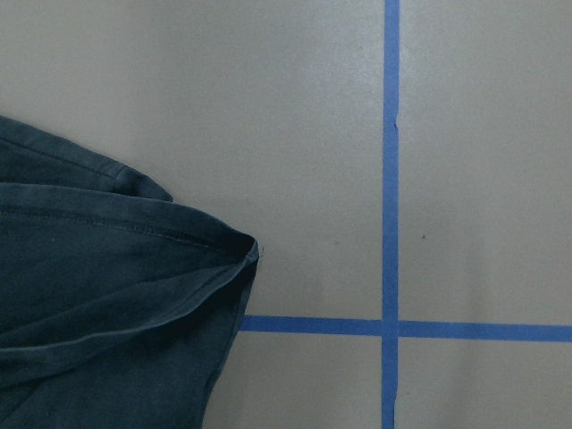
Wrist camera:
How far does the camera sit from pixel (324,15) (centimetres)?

28.3

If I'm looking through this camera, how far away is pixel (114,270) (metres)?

0.262

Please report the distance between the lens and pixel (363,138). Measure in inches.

10.7

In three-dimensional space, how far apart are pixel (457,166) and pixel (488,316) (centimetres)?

9.5

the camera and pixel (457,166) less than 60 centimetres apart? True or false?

True.

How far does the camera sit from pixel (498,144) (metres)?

0.265

